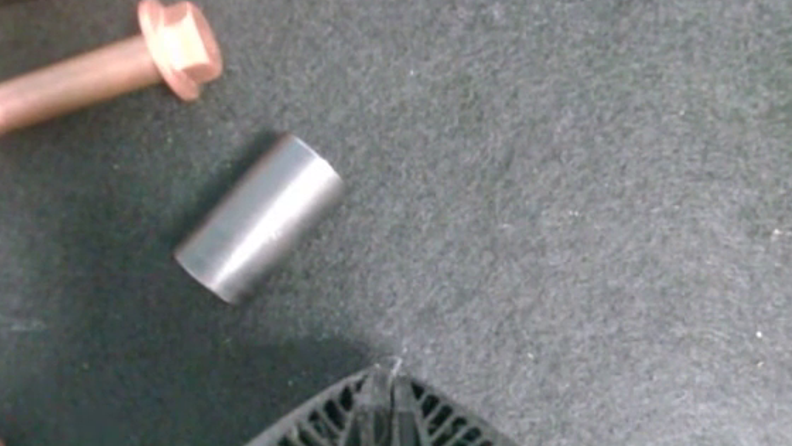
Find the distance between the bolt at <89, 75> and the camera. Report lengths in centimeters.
13.6 cm.
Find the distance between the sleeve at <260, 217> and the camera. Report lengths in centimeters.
12.7 cm.
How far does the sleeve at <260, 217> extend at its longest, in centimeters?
3.4 cm.
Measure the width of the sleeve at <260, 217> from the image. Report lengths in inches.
0.7 in.
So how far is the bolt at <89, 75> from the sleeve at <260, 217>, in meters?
0.049 m.
